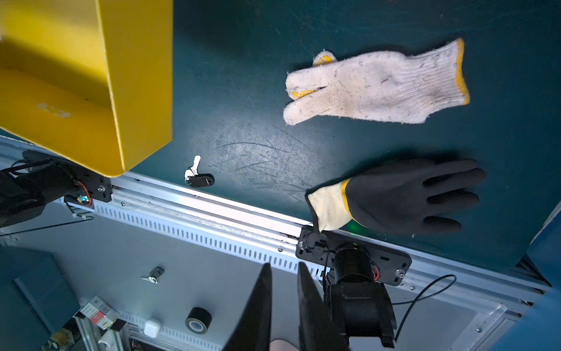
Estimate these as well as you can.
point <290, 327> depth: 47.9 cm.
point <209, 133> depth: 33.6 cm.
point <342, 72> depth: 25.9 cm.
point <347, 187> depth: 30.2 cm.
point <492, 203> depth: 29.6 cm.
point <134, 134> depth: 14.6 cm.
